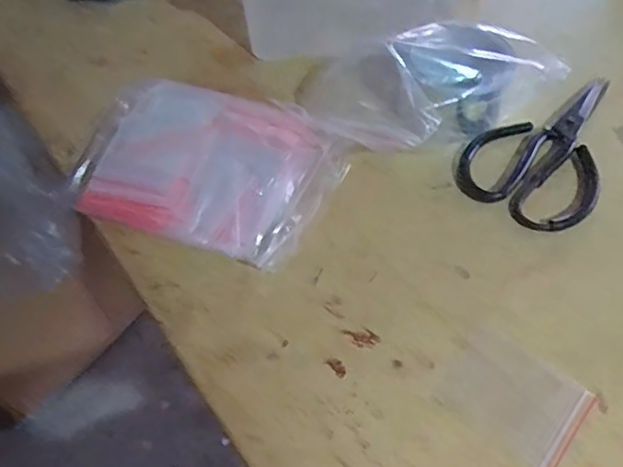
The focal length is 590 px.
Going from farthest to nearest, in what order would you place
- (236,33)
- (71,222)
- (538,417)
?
1. (71,222)
2. (236,33)
3. (538,417)

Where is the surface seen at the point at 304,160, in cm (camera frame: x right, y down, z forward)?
(-0.5, -5.1, 41.2)

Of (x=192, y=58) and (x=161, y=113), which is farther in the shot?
(x=192, y=58)

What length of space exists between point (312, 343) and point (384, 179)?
142mm

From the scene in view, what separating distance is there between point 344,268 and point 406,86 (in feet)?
0.46

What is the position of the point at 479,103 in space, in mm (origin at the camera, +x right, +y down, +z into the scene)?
(130, -101, 450)

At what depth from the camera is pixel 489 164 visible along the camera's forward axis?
46.2 cm

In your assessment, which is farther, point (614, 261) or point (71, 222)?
point (71, 222)

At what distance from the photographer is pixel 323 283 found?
0.41 meters

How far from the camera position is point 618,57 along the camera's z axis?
0.53 m

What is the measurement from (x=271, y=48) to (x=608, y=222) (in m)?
0.33

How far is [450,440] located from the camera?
0.34 meters

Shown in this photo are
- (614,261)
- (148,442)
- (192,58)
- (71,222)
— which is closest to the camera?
(614,261)

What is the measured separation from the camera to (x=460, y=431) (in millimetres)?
342

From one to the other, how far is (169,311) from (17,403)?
768 millimetres

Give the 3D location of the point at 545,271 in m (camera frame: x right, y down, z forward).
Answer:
(0.162, 0.027, 0.401)

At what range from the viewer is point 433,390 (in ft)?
1.18

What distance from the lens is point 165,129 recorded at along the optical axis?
0.45 metres

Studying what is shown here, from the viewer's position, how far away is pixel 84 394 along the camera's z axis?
1108mm

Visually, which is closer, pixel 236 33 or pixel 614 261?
pixel 614 261

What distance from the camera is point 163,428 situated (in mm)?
1122

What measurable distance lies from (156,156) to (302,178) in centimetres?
11.4

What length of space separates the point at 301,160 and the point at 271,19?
207mm
